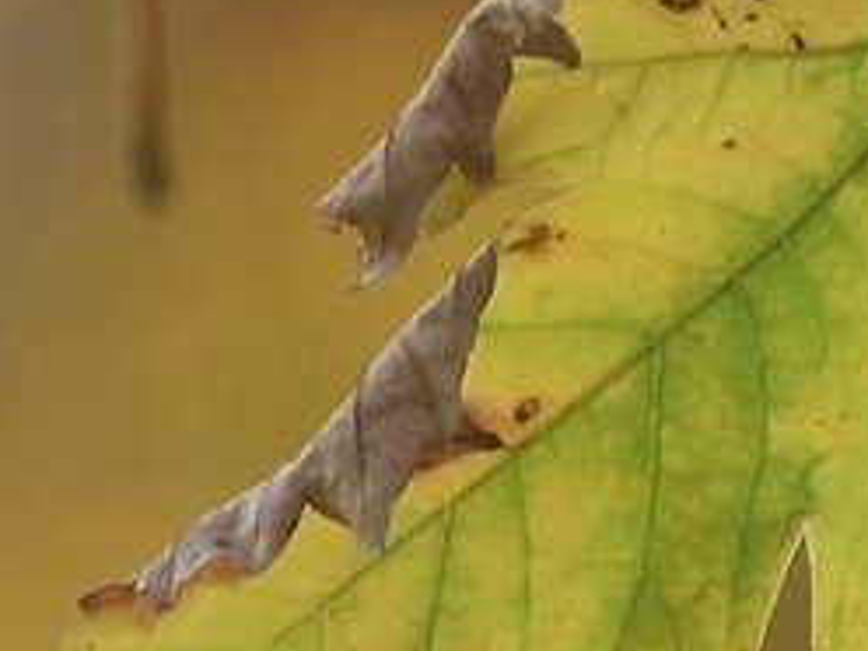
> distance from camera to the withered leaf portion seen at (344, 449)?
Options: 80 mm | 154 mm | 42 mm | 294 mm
294 mm
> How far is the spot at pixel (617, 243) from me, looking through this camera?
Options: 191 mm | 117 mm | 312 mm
312 mm
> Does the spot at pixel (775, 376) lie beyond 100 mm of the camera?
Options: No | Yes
Yes
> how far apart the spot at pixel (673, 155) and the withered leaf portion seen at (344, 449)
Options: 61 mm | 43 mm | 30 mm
43 mm
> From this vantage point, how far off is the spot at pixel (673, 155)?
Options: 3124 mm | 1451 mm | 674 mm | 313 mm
313 mm
